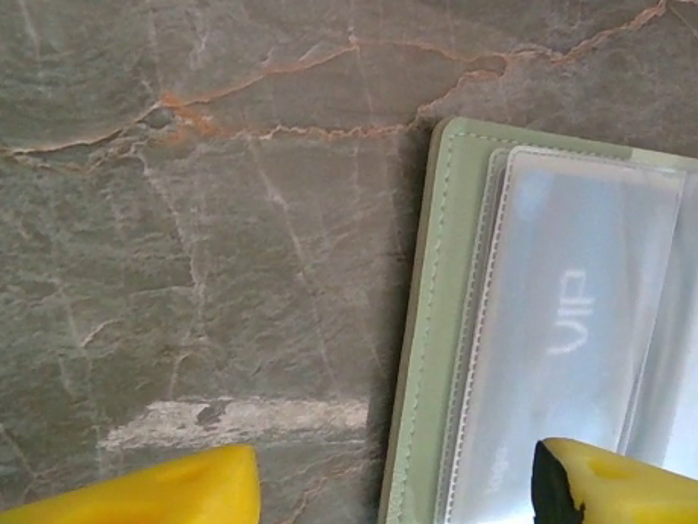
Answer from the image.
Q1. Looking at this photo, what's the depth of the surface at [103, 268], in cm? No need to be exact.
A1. Depth: 11 centimeters.

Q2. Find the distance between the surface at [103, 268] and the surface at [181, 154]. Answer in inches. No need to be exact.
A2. Close to 1 inch.

